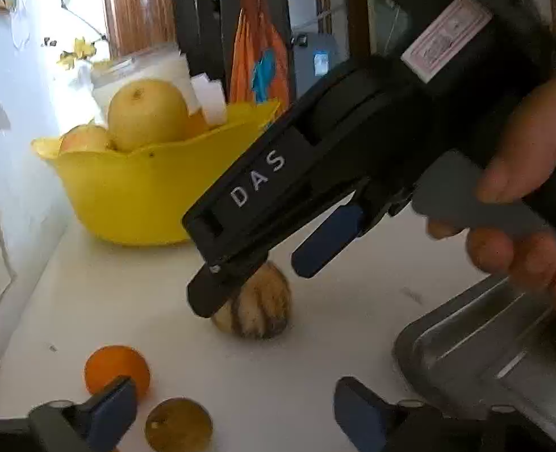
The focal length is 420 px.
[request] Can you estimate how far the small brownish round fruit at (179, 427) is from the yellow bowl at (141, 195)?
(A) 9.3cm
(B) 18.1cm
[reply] (B)
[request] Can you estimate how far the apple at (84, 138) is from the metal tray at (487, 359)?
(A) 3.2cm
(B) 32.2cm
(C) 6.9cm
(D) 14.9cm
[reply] (B)
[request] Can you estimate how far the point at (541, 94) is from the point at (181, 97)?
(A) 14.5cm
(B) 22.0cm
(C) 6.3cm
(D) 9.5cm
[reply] (B)
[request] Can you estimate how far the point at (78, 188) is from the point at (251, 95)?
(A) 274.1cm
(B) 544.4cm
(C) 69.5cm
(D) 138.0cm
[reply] (C)
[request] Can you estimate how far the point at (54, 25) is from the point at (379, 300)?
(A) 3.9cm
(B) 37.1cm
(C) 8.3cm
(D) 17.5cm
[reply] (B)
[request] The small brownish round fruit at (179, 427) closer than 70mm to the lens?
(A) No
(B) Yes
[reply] (A)
